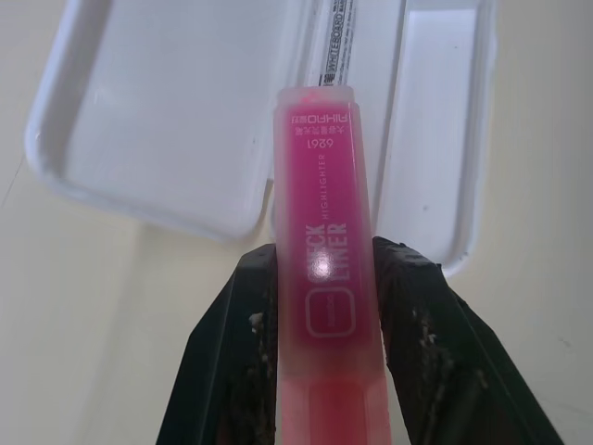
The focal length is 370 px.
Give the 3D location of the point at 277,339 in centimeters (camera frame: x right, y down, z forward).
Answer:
(-0.4, 2.7, 8.5)

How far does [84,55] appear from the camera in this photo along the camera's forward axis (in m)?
0.11

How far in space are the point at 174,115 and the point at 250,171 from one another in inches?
1.63

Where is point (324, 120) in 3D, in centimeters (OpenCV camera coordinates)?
(0.8, -2.9, 10.1)

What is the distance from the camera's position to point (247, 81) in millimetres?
163

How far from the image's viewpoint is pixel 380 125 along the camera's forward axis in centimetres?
17.1

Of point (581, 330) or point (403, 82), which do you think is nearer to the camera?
point (581, 330)

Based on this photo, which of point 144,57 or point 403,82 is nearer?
point 144,57

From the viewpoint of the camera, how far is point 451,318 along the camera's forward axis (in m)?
0.07

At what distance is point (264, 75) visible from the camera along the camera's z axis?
0.561 ft

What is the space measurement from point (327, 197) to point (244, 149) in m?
0.08

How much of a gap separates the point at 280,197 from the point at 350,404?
54 millimetres

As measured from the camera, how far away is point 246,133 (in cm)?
16.3

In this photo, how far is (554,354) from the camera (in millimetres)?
137

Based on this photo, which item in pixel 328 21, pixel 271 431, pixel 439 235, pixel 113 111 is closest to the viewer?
pixel 271 431

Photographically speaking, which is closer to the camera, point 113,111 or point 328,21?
point 113,111

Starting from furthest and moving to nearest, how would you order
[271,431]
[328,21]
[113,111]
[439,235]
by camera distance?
[328,21] > [439,235] > [113,111] > [271,431]

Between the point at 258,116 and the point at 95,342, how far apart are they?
14.3cm

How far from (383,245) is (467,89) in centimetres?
11.1

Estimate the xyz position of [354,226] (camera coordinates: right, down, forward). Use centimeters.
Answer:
(1.5, 0.1, 9.2)

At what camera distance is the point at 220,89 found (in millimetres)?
152

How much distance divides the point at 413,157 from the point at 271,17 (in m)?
0.10

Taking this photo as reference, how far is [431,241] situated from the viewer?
0.15 meters
